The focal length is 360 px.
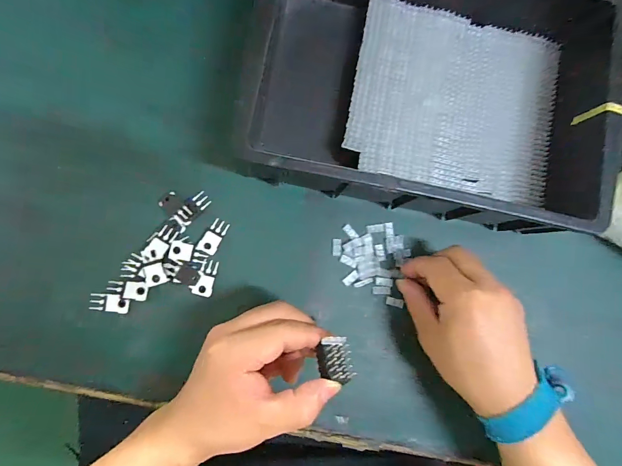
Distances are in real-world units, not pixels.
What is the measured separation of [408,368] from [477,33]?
1.031 ft

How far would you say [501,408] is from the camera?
0.25m

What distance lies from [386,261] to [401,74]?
6.62 inches

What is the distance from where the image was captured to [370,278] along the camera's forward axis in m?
0.33

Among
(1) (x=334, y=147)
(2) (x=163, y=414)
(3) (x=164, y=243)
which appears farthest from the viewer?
(1) (x=334, y=147)

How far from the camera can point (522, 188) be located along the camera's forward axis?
326mm

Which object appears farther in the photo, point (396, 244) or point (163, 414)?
point (396, 244)

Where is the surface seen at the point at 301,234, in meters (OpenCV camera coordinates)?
(-0.009, 0.001, 0.332)

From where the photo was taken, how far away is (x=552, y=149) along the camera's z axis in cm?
32.9

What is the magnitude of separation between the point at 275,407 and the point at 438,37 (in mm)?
337

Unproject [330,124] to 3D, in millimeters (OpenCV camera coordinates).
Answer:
(18, -102, 339)

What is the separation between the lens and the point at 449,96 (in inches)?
12.88

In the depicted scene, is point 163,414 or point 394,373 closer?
point 163,414

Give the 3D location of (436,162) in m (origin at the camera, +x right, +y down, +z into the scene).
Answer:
(0.110, -0.062, 0.319)

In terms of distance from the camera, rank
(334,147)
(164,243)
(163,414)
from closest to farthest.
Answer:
1. (163,414)
2. (164,243)
3. (334,147)

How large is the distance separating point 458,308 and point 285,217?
162 millimetres

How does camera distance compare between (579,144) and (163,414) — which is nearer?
(163,414)

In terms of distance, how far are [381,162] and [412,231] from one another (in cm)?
33.9

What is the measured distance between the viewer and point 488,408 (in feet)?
0.85

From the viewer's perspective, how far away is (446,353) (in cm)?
27.5

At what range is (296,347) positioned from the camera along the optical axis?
0.25 m

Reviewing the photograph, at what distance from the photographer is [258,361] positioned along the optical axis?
240 millimetres

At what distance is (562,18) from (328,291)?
0.33 meters
